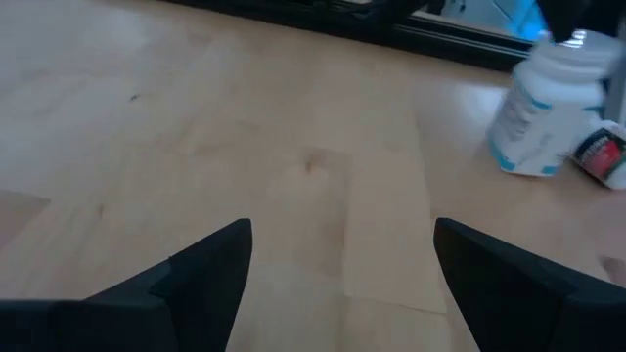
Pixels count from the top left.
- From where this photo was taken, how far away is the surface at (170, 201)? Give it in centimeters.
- The surface at (170, 201) sits about 15.8 cm away.
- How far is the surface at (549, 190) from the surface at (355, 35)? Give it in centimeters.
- The distance is about 24.9 cm.
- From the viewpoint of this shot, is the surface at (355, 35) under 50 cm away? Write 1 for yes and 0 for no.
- 1
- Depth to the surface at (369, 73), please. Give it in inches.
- Close to 11.9 in.
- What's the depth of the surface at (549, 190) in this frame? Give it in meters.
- Depth: 0.213 m.
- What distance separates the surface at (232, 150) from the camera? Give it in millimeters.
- 194 mm, roughly.
